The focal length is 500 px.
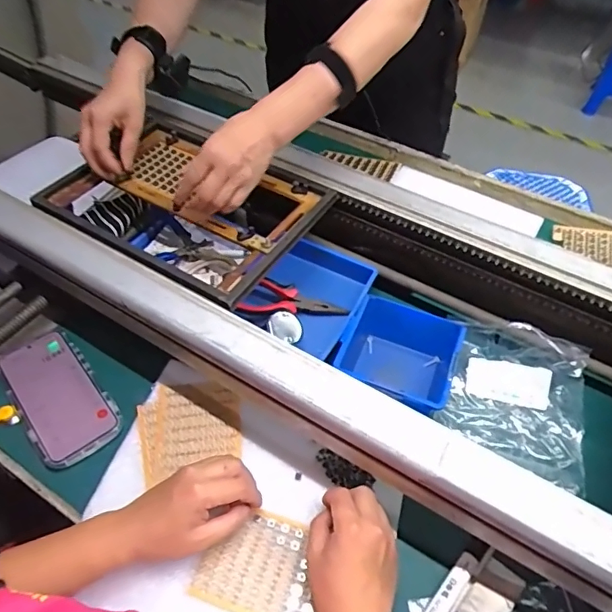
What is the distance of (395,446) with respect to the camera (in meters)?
0.407

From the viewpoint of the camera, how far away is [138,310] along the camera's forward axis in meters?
0.497

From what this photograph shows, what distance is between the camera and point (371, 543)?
1.314ft

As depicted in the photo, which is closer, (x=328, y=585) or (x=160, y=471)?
(x=328, y=585)

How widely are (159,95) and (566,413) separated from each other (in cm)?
69.5

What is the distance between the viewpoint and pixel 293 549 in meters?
0.450

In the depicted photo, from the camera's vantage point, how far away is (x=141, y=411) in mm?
538

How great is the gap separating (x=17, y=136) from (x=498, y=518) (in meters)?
1.185

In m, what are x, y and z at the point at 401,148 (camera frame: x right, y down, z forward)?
(0.151, -0.250, 0.790)

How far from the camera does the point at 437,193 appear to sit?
2.447 feet

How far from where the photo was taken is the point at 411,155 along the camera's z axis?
2.517 feet

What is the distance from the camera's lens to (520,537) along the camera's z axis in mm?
380

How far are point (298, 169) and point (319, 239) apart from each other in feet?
0.315

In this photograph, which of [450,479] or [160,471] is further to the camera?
[160,471]

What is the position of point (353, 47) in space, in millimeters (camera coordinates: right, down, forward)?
(52, -282, 546)

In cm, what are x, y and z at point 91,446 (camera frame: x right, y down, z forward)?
(-22.2, 14.6, 51.8)

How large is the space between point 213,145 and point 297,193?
0.144 m

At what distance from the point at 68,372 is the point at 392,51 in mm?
524

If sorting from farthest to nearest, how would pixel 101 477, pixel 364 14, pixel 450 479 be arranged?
pixel 364 14, pixel 101 477, pixel 450 479

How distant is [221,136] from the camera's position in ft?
1.732

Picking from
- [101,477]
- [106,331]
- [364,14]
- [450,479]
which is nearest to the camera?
[450,479]

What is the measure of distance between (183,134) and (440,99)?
1.514 ft

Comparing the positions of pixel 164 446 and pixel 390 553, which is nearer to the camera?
pixel 390 553
